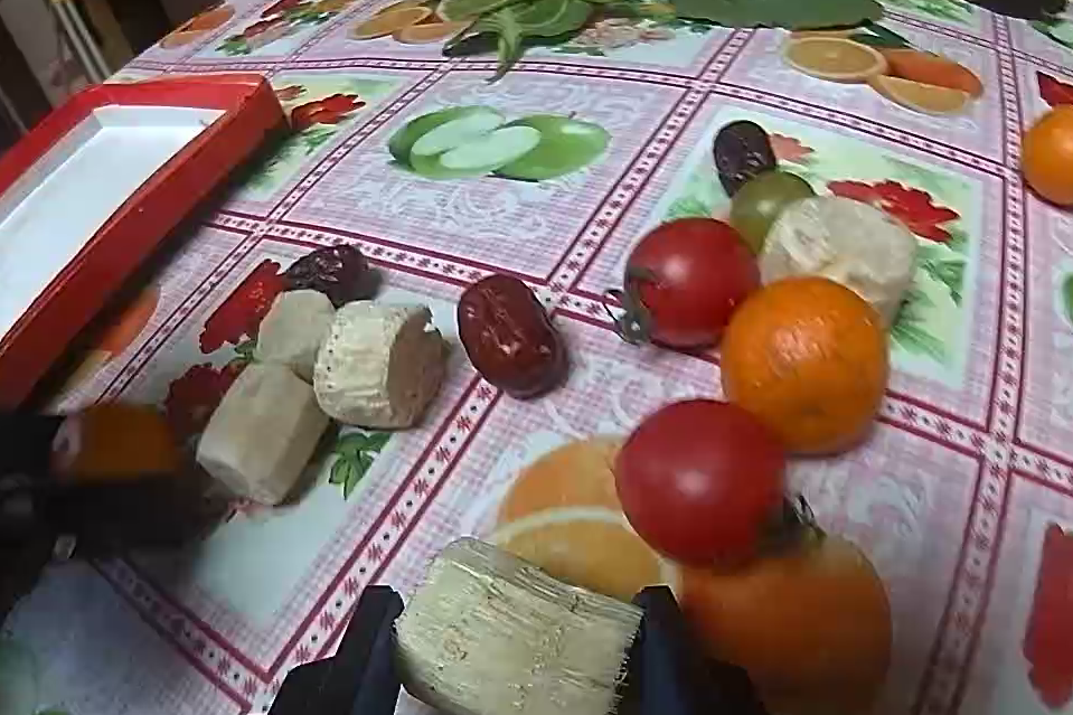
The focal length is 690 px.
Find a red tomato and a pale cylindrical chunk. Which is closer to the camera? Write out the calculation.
Red tomato: pixel (697, 476), depth ≈ 11.7 cm
Pale cylindrical chunk: pixel (263, 435), depth ≈ 15.1 cm
Compare the depths: 11.7 < 15.1
Answer: red tomato
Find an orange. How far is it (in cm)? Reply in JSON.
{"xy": [803, 350], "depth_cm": 12.0}
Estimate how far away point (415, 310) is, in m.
0.156
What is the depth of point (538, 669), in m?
0.100
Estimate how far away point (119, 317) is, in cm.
22.6
